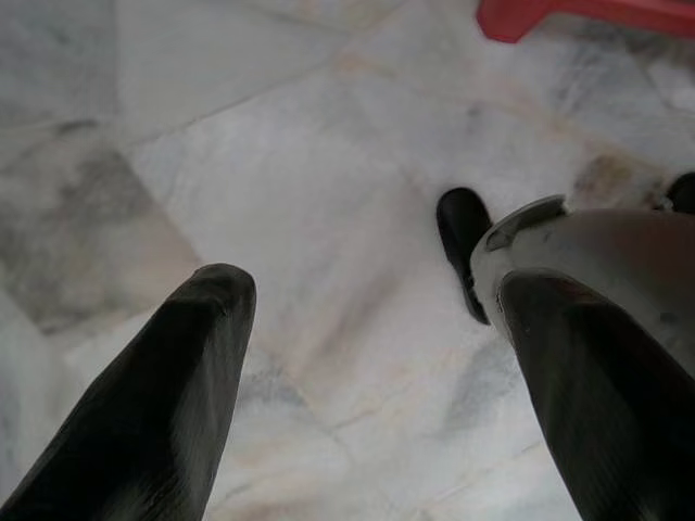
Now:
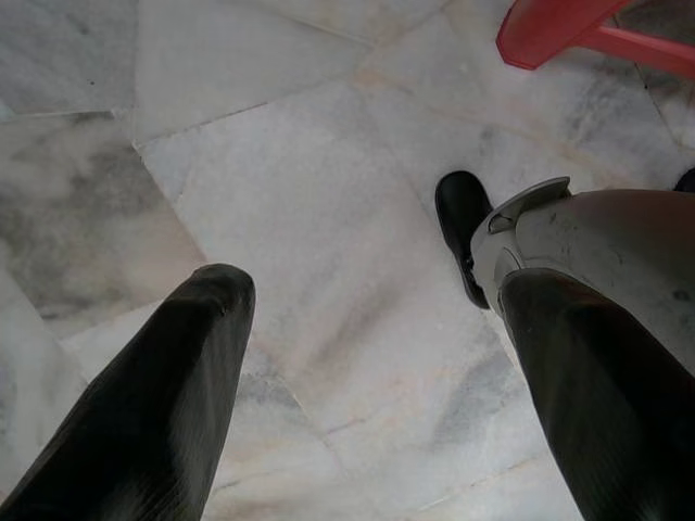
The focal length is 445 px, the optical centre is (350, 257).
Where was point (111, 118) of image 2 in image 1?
[96, 126]
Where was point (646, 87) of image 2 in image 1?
[630, 52]
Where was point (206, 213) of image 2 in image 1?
[198, 214]
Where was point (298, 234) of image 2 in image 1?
[291, 229]
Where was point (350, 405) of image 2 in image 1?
[357, 398]
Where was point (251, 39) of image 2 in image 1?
[230, 35]
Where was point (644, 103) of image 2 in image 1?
[630, 69]
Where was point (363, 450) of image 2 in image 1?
[374, 443]
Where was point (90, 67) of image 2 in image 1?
[71, 76]
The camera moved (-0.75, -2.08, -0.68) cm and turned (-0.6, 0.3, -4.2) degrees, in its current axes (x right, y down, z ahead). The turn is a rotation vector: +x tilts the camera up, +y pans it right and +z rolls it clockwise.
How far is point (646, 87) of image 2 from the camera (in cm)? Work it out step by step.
In image 1: (630, 52)
Lens distortion: small
Corrected for the turn = (630, 52) rotated by (0.6, -0.3, 4.2) degrees = (642, 68)
Disparity in y = 68 - 87 = -19 px
Pixels from centre = 68 - 257 = -189 px
Depth = (focal length × move down - pixels from centre × move ahead) / disparity = (445 × (-2.08) - (-189) × (-0.68)) / (-19) = (-925.6 - 128.52) / (-19) = -1054.12 / (-19) = 55.5 cm
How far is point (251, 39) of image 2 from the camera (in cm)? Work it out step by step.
In image 1: (230, 35)
Lens distortion: small
Corrected for the turn = (230, 35) rotated by (0.6, -0.3, 4.2) degrees = (244, 20)
Disparity in y = 20 - 39 = -19 px
Pixels from centre = 20 - 257 = -237 px
Depth = (focal length × move down - pixels from centre × move ahead) / disparity = (445 × (-2.08) - (-237) × (-0.68)) / (-19) = (-925.6 - 161.16) / (-19) = -1086.76 / (-19) = 57.2 cm
